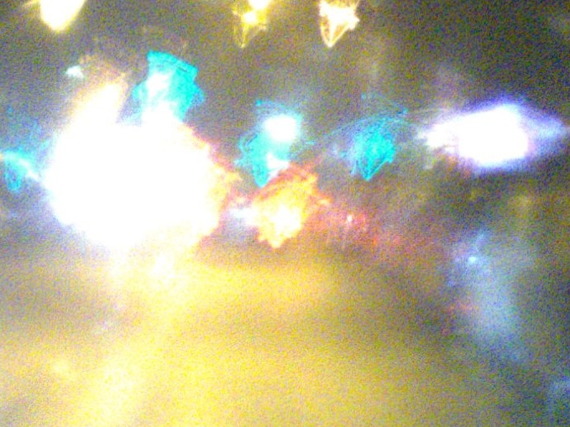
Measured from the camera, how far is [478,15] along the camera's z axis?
213 ft

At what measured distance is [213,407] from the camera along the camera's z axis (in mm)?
20338

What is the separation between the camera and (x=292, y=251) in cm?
5431

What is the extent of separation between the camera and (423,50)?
64934 mm

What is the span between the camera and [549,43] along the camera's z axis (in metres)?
64.7

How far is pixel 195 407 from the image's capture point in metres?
20.3

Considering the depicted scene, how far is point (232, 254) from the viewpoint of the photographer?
5423cm

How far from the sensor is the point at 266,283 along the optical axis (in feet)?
178

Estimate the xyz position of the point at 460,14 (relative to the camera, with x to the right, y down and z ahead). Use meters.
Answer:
(3.95, -4.45, 64.89)

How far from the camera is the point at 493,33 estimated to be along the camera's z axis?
64.8m
